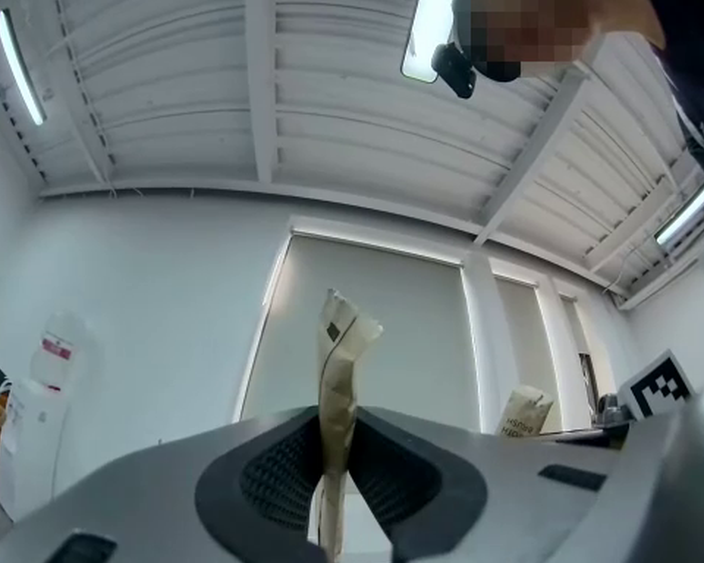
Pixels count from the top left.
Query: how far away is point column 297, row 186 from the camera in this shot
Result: 172.0 centimetres
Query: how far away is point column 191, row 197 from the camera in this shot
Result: 175.9 centimetres
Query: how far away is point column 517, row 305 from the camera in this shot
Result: 200.9 centimetres
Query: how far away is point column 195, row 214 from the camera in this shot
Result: 163.8 centimetres
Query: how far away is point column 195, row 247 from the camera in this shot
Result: 144.6 centimetres
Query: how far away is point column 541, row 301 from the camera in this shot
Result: 211.8 centimetres
